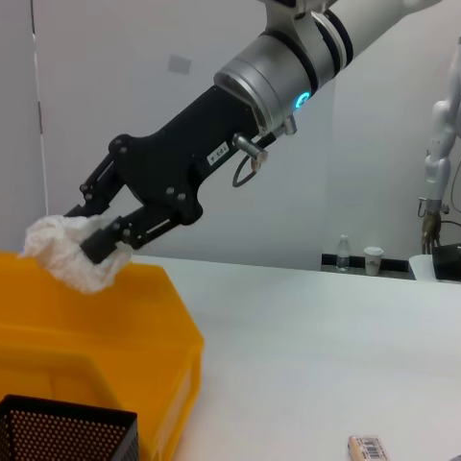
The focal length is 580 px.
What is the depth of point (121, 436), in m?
0.289
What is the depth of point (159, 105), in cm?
79.0
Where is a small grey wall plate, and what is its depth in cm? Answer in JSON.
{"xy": [179, 64], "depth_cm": 77.1}
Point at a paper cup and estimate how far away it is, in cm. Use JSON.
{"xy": [373, 260], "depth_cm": 279.8}
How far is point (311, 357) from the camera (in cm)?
55.6
